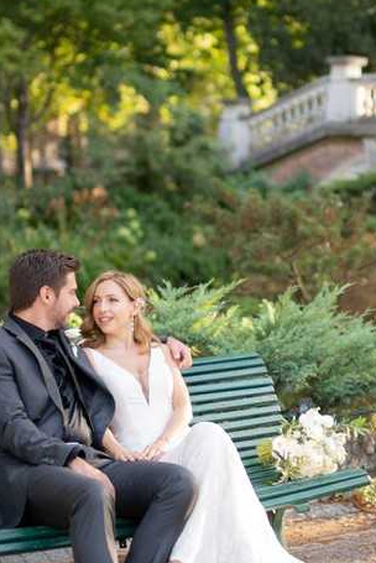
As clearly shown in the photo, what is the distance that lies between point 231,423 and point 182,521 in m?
1.18

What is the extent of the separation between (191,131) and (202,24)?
10.2 m

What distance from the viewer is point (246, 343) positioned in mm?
8882

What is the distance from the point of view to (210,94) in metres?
41.4

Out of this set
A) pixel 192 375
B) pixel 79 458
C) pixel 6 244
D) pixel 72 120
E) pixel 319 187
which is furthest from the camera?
pixel 72 120

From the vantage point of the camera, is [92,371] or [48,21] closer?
[92,371]

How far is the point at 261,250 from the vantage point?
15054 mm

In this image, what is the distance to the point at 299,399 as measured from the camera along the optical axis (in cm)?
918

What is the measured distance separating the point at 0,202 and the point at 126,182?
3289mm

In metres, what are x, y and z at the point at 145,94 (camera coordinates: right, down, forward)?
(-0.69, -2.99, 23.19)

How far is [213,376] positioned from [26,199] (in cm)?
1482

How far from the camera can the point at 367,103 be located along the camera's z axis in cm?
2502

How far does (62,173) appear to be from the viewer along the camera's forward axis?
972 inches

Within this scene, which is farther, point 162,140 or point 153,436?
point 162,140

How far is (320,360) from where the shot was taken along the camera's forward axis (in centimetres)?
897

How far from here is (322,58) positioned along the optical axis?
28839mm

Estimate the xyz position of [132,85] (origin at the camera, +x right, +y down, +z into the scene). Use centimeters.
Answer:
(-92, -324, 2404)

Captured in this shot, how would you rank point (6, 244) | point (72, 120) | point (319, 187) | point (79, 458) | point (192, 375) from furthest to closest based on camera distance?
point (72, 120)
point (319, 187)
point (6, 244)
point (192, 375)
point (79, 458)

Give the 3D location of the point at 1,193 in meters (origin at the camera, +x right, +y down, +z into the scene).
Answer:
(-2.56, -1.21, 20.10)

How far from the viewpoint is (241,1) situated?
31.8m

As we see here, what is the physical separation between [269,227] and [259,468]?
334 inches

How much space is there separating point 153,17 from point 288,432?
722 inches

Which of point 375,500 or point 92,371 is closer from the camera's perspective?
point 92,371
